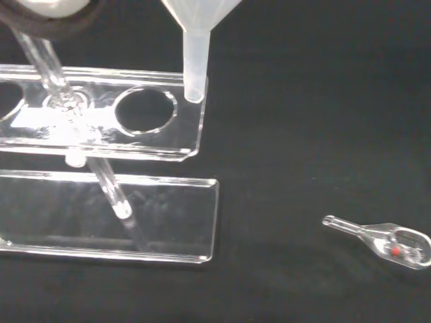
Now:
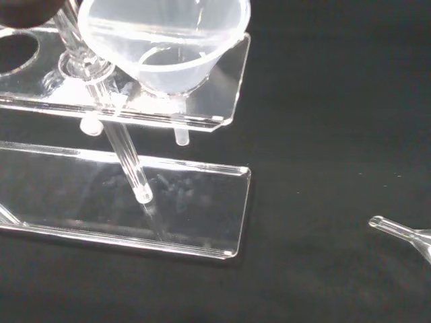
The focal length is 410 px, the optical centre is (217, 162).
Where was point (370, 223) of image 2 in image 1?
[324, 222]
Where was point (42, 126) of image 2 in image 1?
hidden
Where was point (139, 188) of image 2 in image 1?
[119, 205]
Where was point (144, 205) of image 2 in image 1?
[124, 220]
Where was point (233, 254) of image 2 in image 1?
[208, 258]
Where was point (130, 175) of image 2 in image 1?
[109, 194]
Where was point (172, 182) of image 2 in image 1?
[148, 197]
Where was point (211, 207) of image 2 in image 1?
[185, 217]
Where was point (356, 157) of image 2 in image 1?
[310, 163]
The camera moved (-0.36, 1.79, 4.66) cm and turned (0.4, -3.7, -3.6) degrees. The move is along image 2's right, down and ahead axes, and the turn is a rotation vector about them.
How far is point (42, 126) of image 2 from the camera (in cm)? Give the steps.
In image 1: hidden, so can't triangulate
Estimated depth ≈ 47.4 cm
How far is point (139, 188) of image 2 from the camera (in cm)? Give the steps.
In image 1: (119, 205)
Lens distortion: small
Without the rotation = (119, 205) rotated by (-0.4, 3.7, 3.6) degrees = (144, 202)
Disparity in y = 202 - 188 = 14 px
Pixels from centre = 202 - 162 = 40 px
Depth = (focal length · move down - pixels from centre · move ahead) / disparity = (410 · 1.79 - 40 · 4.66) / 14 = (733.9 - 186.4) / 14 = 547.5 / 14 = 39.1 cm
